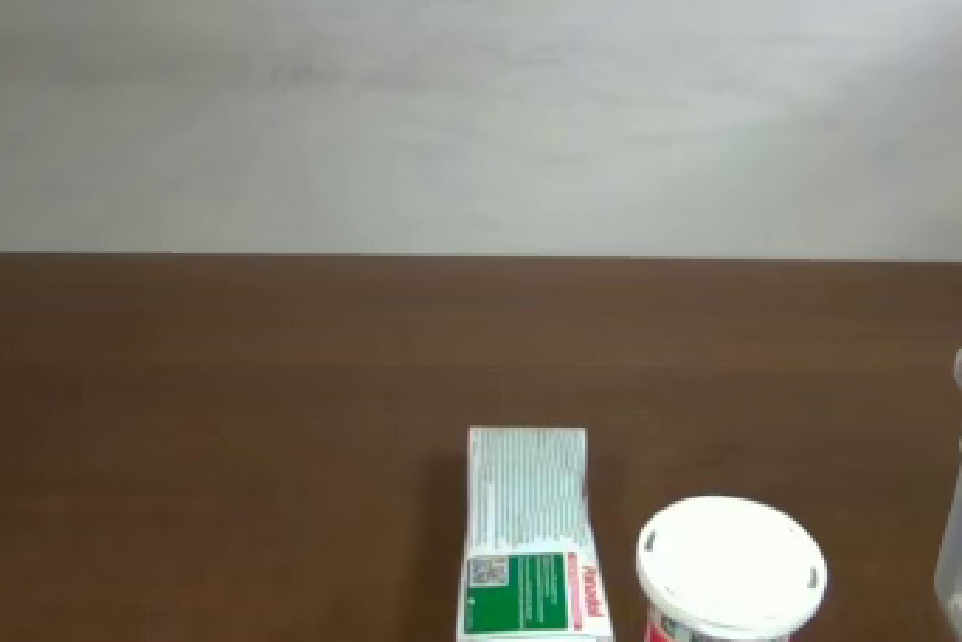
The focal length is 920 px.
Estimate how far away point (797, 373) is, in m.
0.492
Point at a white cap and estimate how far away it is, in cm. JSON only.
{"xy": [729, 556], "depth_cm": 16.4}
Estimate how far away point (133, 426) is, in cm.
44.3
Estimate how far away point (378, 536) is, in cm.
37.5
